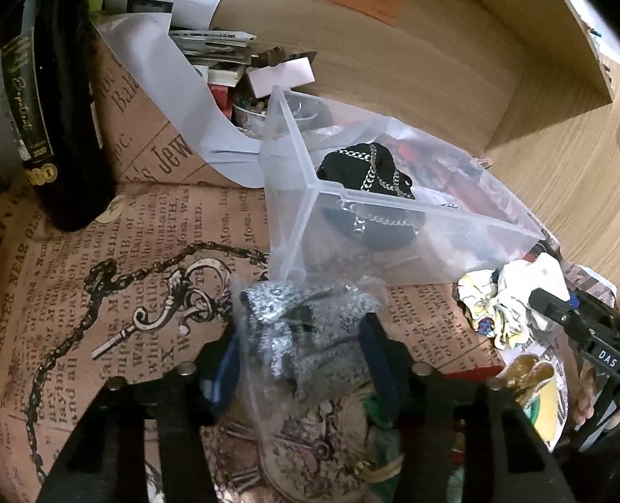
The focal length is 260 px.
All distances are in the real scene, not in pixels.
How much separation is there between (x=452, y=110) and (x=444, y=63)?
10.0 cm

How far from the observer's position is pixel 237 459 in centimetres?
7.9

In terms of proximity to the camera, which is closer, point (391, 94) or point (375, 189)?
point (375, 189)

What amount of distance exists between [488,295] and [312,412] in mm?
172

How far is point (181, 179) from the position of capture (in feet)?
0.566

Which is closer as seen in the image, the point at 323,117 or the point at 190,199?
the point at 190,199

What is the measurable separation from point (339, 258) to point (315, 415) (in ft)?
0.262

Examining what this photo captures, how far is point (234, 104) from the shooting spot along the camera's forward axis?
9.49 inches

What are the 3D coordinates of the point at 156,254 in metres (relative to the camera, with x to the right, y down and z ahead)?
(-0.096, 0.002, 0.141)

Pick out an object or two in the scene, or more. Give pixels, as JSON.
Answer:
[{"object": "dark wine bottle", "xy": [49, 105]}, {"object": "clear bag", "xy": [304, 331]}, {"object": "clear plastic bin", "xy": [393, 251]}]

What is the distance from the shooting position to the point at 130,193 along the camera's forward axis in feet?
0.549

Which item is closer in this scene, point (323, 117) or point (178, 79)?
point (178, 79)

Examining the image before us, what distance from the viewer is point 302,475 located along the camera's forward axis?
3.14 inches

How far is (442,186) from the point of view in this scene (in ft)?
1.079

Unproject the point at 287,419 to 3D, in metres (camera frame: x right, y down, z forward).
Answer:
(-0.010, 0.077, 0.099)

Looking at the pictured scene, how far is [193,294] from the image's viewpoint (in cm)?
13.1

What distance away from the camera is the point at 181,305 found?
0.124 meters

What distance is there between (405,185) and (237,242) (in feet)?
0.584
